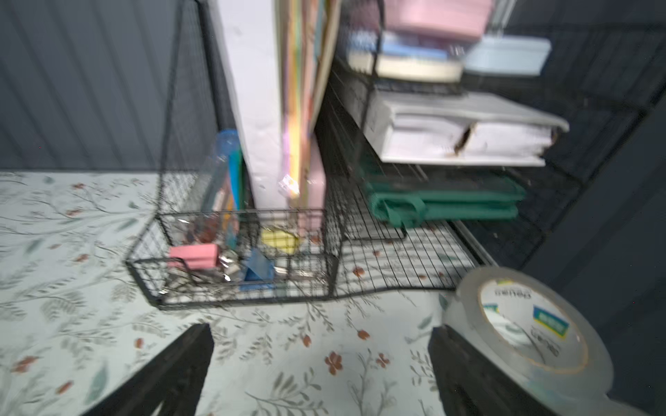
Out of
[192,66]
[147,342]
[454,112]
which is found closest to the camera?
[454,112]

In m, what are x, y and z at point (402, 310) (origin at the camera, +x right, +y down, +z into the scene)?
(0.088, 0.110, 0.259)

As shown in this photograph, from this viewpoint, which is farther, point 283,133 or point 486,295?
point 486,295

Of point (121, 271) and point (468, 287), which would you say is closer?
point (468, 287)

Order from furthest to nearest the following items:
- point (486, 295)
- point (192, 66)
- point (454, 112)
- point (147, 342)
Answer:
point (192, 66) → point (486, 295) → point (147, 342) → point (454, 112)

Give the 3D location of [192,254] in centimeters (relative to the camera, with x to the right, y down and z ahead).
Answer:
(-13.9, 5.1, 25.0)

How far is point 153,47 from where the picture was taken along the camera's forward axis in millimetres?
360

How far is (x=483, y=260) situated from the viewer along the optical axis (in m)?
0.317

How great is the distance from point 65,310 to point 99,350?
6.6 cm

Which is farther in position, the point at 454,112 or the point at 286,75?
the point at 286,75

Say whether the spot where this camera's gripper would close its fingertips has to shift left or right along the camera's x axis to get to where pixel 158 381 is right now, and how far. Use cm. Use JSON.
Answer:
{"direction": "left", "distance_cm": 4.7}

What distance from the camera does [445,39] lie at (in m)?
0.225

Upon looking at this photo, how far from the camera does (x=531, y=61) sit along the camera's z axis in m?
0.236

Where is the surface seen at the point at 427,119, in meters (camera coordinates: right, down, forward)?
(0.087, -0.065, 0.195)

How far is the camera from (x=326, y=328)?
23.8cm

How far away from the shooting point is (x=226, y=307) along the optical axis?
0.805 ft

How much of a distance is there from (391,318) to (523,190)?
7.41 inches

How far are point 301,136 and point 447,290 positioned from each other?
0.241m

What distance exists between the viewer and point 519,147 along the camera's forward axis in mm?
218

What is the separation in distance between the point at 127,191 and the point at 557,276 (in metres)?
0.630

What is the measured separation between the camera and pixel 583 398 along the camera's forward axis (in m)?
0.168

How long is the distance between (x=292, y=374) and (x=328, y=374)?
3.2cm

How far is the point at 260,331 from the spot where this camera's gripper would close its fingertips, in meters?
0.163

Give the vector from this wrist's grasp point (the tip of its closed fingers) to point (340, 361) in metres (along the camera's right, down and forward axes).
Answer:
(0.016, 0.085, 0.120)

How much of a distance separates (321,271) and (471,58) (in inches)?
10.50

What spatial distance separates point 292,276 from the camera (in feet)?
0.914

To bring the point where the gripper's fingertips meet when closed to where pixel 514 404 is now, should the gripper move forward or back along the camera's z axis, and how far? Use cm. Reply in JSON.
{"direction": "back", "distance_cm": 3.8}
